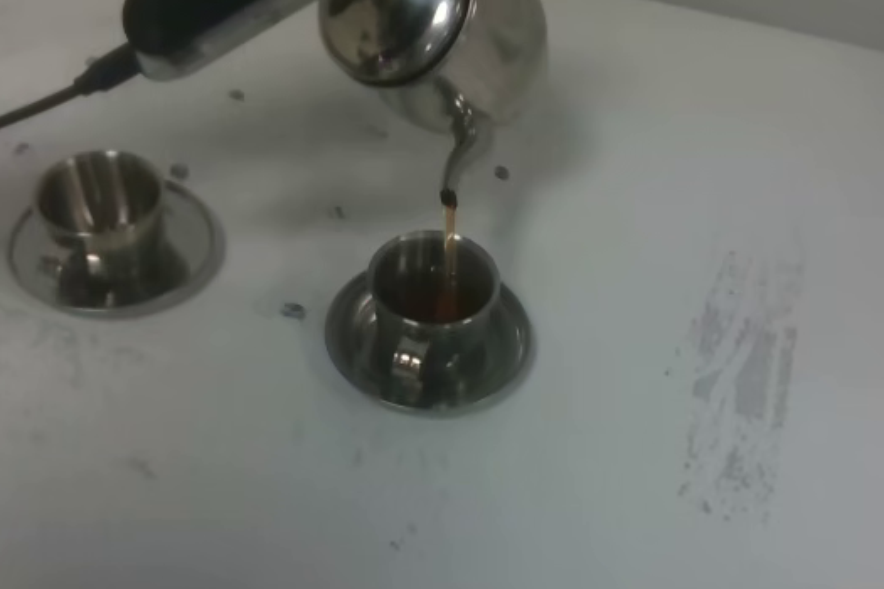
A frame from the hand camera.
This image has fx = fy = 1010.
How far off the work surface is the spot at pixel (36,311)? 0 millimeters.
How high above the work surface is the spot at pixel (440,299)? 21 millimeters.
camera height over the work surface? 355 millimeters.
